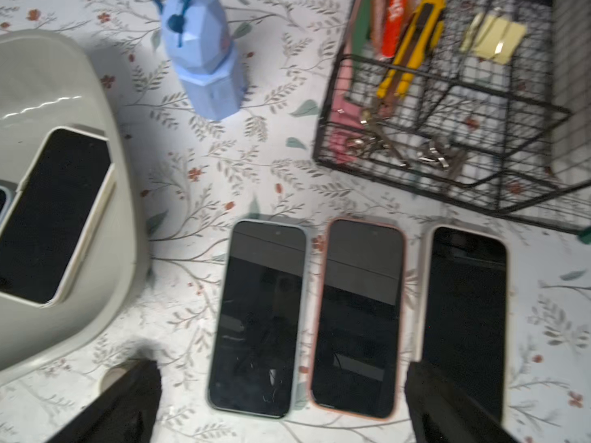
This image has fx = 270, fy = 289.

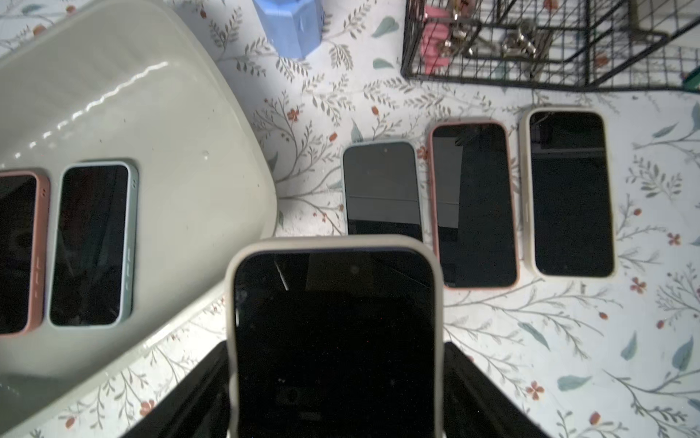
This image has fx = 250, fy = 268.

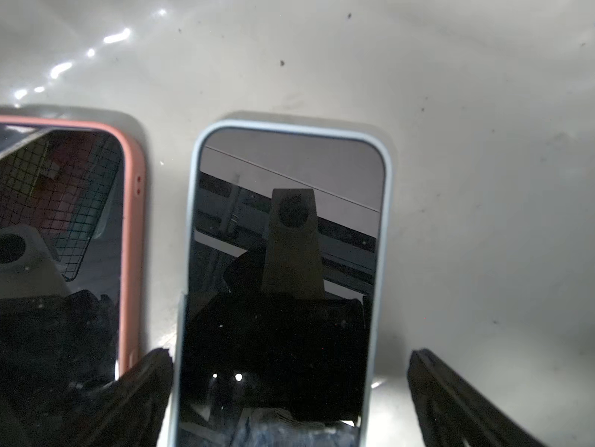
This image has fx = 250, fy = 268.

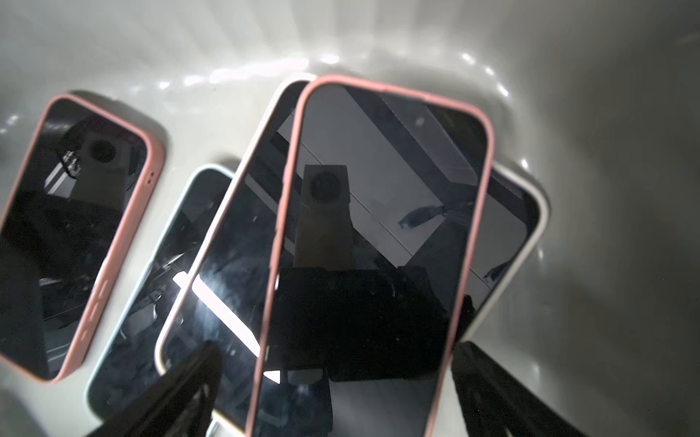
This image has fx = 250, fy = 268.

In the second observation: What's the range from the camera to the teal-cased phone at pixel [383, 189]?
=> Around 9.6 inches.
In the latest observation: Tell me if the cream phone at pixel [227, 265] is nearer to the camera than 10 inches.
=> Yes.
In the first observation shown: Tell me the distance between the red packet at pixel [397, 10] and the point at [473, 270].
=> Around 8.9 inches.
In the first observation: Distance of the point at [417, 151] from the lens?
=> Around 11.0 inches.
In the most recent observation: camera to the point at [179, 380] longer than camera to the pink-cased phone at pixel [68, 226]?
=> No.
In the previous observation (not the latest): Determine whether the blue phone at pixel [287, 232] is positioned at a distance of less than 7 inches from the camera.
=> Yes.
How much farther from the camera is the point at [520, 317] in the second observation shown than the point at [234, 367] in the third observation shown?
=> 5.3 inches.
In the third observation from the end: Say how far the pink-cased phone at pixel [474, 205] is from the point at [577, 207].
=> Around 3.8 inches.
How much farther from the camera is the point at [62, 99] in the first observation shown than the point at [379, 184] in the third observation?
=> 7.1 inches.
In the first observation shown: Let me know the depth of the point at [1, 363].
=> Around 8.8 inches.
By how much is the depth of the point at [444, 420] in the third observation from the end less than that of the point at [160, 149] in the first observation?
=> 7.6 inches.
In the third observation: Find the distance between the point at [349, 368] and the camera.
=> Around 3.9 inches.
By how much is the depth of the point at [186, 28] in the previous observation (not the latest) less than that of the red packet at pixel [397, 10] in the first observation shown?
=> 5.7 inches.
